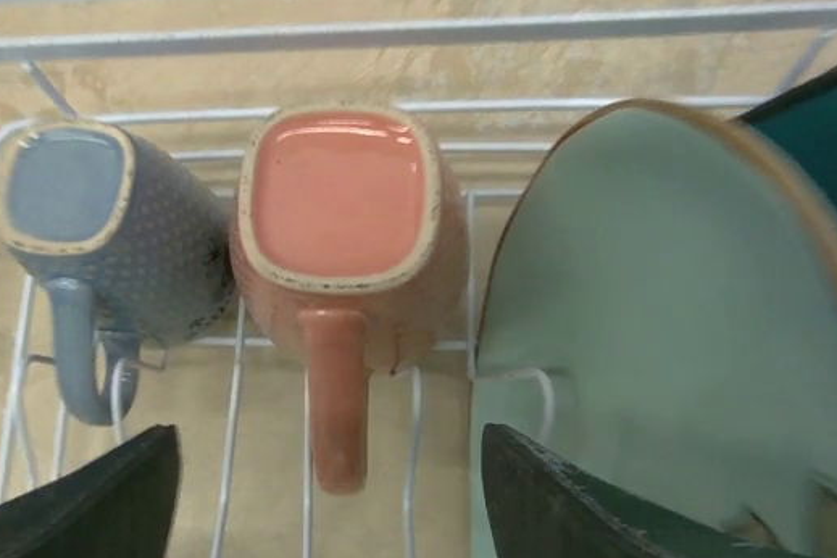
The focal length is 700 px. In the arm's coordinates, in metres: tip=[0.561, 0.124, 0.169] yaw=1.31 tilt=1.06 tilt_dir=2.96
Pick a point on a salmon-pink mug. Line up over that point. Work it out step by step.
Salmon-pink mug: pixel (350, 254)
Going straight down, the gripper lands at: (352, 447)
Gap right in the picture ≈ 0.005 m
Gap up in the picture ≈ 0.043 m
Picture right, in the arm's axes = (cos(yaw), sin(yaw)) = (cos(1.31), sin(1.31)) = (0.258, 0.966)
Picture up, in the arm's axes = (-sin(yaw), cos(yaw)) = (-0.966, 0.258)
Move = gap right × picture right + gap up × picture up = 0.005 × (0.258, 0.966) + 0.043 × (-0.966, 0.258) = (-0.040, 0.016) m
Goal = tip + move = (0.561, 0.124) + (-0.040, 0.016) = (0.521, 0.140) m
Length of the move = √((-0.040)² + 0.016²) = 0.043 m
Already lined up (within 0.02 m)? 0.043 ≥ 0.02, so no
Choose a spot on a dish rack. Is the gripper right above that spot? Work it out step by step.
Dish rack: pixel (820, 18)
Going straight down, the gripper lands at: (352, 447)
Gap right in the picture ≈ 0.136 m
Gap up in the picture ≈ 0.113 m
Picture right, in the arm's axes = (cos(yaw), sin(yaw)) = (cos(1.31), sin(1.31)) = (0.258, 0.966)
Picture up, in the arm's axes = (-sin(yaw), cos(yaw)) = (-0.966, 0.258)
Move = gap right × picture right + gap up × picture up = 0.136 × (0.258, 0.966) + 0.113 × (-0.966, 0.258) = (-0.074, 0.161) m
Goal = tip + move = (0.561, 0.124) + (-0.074, 0.161) = (0.487, 0.285) m
Length of the move = √((-0.074)² + 0.161²) = 0.177 m
Lined up (within 0.02 m)? 0.177 ≥ 0.02, so no
